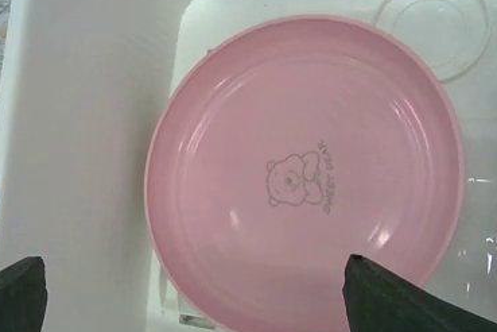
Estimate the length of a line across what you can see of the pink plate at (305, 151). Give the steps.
Physical size ≈ 19.7 cm
Edges: (168, 274), (436, 81)
Apparent size = √((436 - 168)² + (274 - 81)²) = 330 px
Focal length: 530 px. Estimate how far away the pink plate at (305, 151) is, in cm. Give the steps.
Depth = focal length · physical size / apparent size = 530 · 19.7 / 330 = 31.6 cm
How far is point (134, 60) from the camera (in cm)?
36.5
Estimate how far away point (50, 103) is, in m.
0.30
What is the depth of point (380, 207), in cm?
30.6
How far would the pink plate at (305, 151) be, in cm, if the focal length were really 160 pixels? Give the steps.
Depth = focal length · physical size / apparent size = 160 · 19.7 / 330 = 9.6 cm
